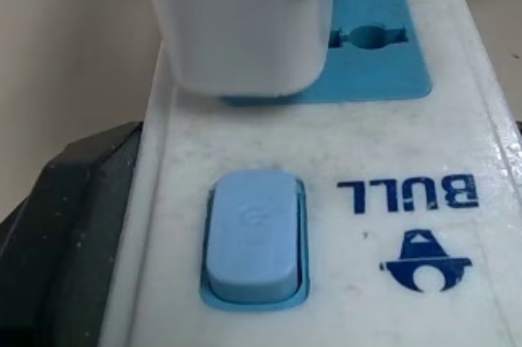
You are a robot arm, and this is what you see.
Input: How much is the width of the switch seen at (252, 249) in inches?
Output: 0.4 inches
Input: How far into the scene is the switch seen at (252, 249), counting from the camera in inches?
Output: 2.9 inches
